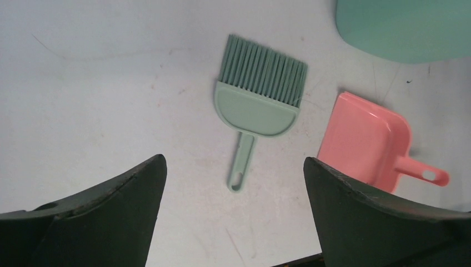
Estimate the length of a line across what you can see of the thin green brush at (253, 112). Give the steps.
True span ~ 19.7 cm
Opposite edges: (234, 191), (270, 48)
Span in pixels = sqrt((270 - 234)**2 + (191 - 48)**2) = 147 px
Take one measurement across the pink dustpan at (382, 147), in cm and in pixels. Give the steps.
True span ~ 20.7 cm
Opposite edges: (328, 125), (449, 176)
Span in pixels = sqrt((449 - 328)**2 + (176 - 125)**2) = 131 px
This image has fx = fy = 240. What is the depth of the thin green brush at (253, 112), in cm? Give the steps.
Distance from the camera = focal length * true span / span in pixels = 240 * 19.7 / 147 = 32.2 cm
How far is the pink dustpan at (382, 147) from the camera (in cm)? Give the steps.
Distance from the camera = focal length * true span / span in pixels = 240 * 20.7 / 131 = 37.9 cm
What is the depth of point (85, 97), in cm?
26.6
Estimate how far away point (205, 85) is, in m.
0.30
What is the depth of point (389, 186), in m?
0.38
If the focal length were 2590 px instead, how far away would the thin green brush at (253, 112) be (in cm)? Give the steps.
Distance from the camera = focal length * true span / span in pixels = 2590 * 19.7 / 147 = 347.1 cm
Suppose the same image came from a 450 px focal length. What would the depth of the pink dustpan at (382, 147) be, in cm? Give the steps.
Distance from the camera = focal length * true span / span in pixels = 450 * 20.7 / 131 = 71.1 cm
